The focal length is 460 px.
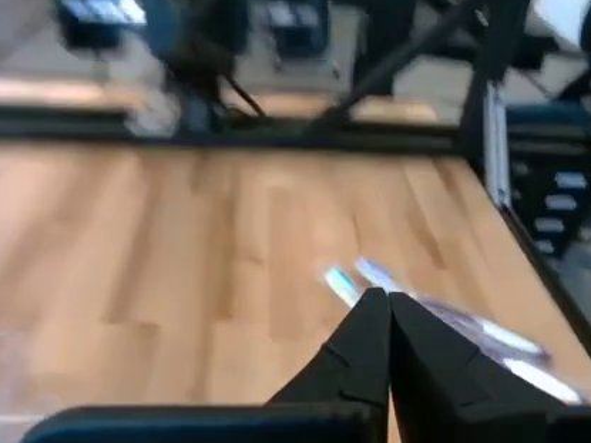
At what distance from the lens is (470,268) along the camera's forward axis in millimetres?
453

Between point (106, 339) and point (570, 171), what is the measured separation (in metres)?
0.638

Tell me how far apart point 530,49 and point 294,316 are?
2.575ft

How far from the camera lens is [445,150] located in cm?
62.6

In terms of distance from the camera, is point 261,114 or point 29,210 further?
point 261,114

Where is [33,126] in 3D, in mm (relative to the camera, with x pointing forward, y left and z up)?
(590, 313, 115)

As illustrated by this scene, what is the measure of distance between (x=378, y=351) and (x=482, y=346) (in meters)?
0.339

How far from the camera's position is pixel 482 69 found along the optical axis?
55.3 centimetres

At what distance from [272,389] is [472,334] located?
0.572ft

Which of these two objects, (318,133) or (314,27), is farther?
(318,133)

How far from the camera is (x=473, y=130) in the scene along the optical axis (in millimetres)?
602

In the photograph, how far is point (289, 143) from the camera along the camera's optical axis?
61.0cm

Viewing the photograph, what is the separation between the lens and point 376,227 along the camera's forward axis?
1.636 ft

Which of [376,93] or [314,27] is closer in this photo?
[314,27]

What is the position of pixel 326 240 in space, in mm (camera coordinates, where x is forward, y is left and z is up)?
(477, -34, -19)

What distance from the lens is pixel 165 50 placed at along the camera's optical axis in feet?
1.106

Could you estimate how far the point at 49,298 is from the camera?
0.401 meters

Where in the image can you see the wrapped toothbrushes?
[456, 322]
